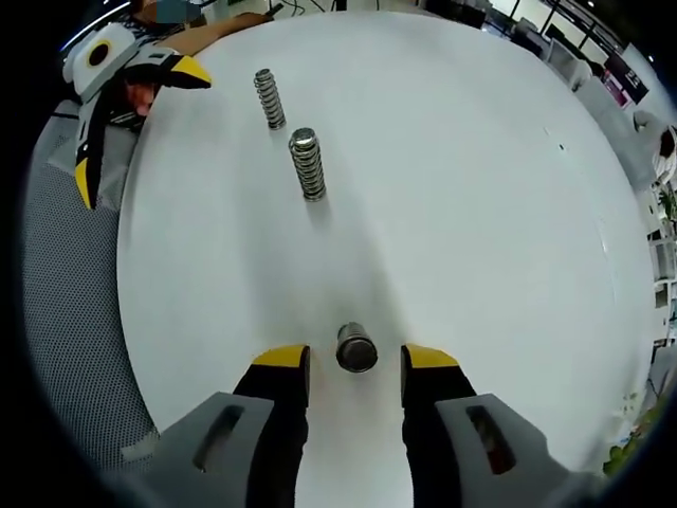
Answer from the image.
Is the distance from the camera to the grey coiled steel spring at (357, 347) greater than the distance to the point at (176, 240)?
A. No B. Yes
A. No
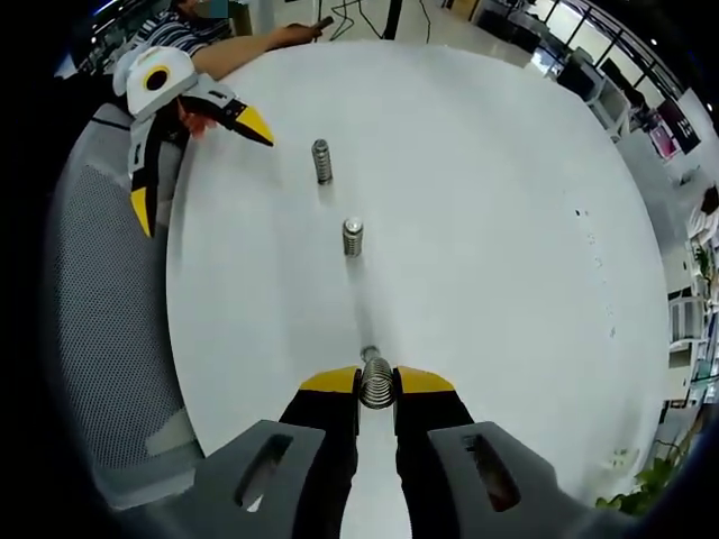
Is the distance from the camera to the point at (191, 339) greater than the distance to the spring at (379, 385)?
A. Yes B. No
A. Yes
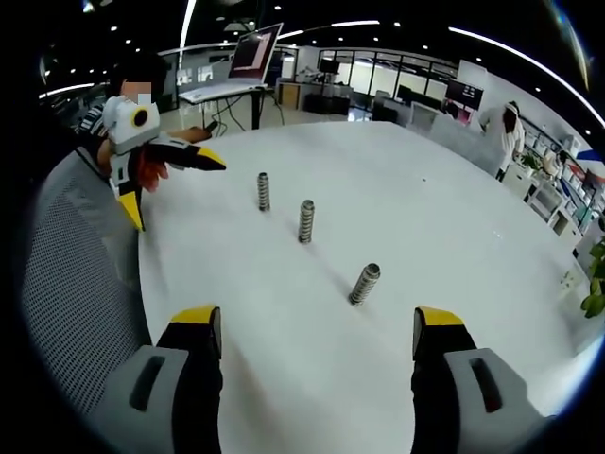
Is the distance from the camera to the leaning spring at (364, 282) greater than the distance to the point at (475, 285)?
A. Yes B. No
B. No
